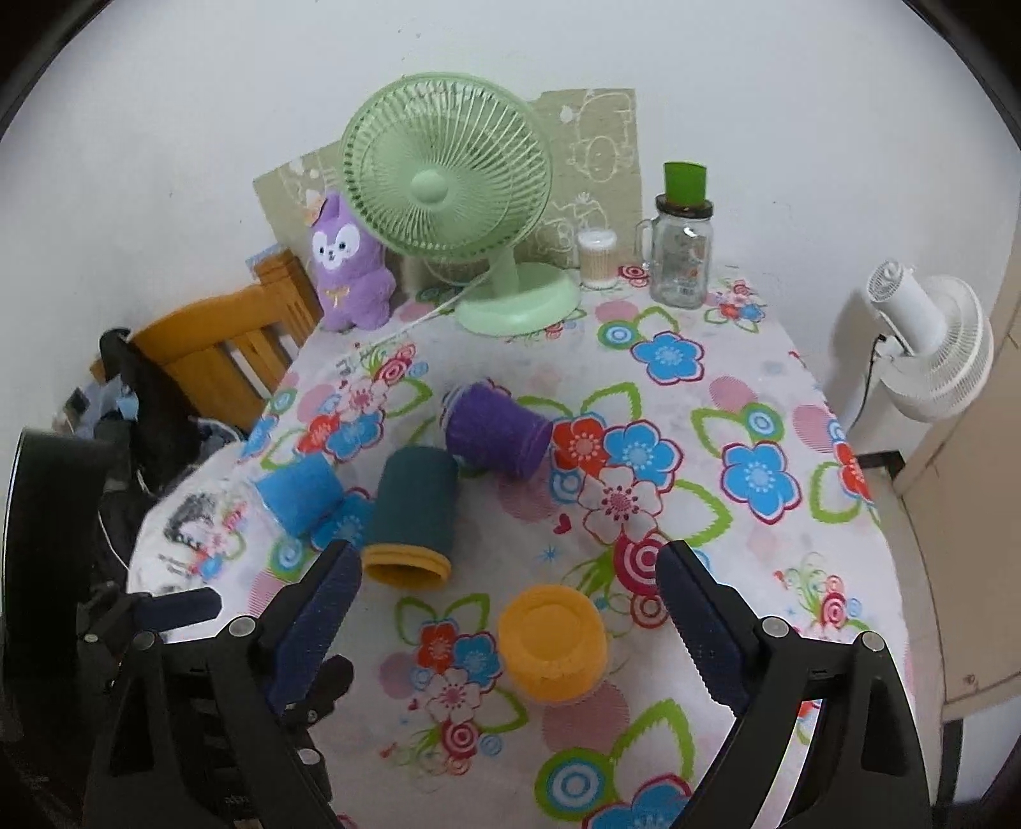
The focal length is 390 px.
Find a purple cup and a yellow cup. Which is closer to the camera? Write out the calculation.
Purple cup: at (494, 433), depth ~ 31.0 cm
Yellow cup: at (551, 631), depth ~ 17.9 cm
Comparison: 17.9 < 31.0
Answer: yellow cup
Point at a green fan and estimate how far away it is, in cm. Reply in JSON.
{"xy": [445, 165], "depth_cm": 28.5}
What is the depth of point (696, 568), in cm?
9.3
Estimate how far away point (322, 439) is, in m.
0.423
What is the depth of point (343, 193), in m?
0.337
